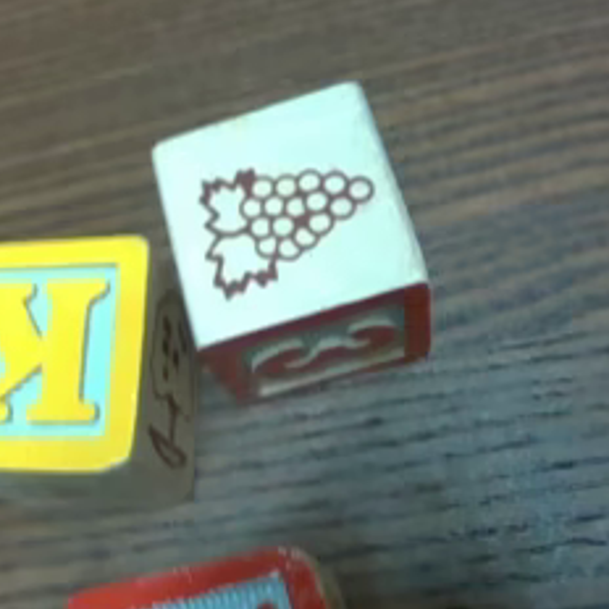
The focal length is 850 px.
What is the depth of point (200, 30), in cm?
15.7
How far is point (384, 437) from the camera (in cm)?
12.6
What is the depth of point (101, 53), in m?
0.16
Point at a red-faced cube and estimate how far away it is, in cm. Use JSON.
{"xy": [303, 276], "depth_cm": 10.5}
